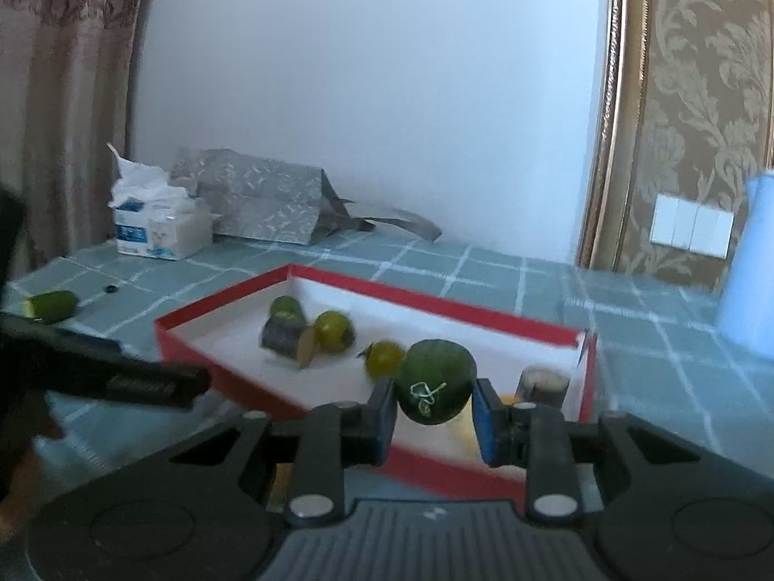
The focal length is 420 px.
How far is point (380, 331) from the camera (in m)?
0.377
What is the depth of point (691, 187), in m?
0.643
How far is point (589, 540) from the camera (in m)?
0.049
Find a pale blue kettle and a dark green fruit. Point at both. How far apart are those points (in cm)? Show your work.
Pale blue kettle: pixel (769, 305), depth ≈ 39.6 cm
Dark green fruit: pixel (434, 378), depth ≈ 12.6 cm
Offset in the image plane ≈ 42.0 cm
Depth offset = 39.6 - 12.6 = 27.0 cm
Distance = √(offset in the image plane² + depth offset²) = √(42.0² + 27.0²) = 49.9 cm
